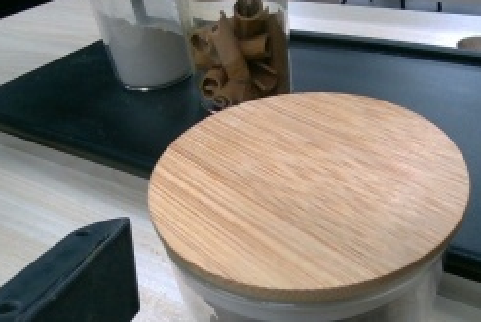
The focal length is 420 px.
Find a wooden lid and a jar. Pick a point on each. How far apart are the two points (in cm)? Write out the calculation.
Wooden lid: pixel (308, 192), depth ≈ 8.7 cm
Jar: pixel (232, 2), depth ≈ 22.1 cm
Difference across the image ≈ 10.9 cm
Depth difference = 22.1 − 8.7 = 13.4 cm
Total distance = √(difference across the image² + depth difference²) = √(10.9² + 13.4²) = 17.3 cm
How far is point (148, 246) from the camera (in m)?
0.202
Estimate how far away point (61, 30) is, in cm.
46.1
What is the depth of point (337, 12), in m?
0.456
